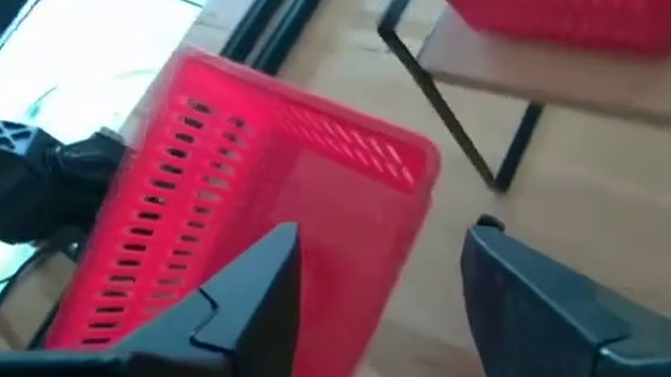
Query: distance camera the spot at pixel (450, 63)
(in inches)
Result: 10.3 in
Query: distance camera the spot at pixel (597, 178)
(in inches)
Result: 13.9 in
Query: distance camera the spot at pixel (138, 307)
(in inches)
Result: 8.6 in
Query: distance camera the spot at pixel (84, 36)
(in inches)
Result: 108.7 in
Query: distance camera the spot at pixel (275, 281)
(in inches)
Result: 3.0 in
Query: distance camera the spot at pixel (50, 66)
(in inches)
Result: 108.7 in
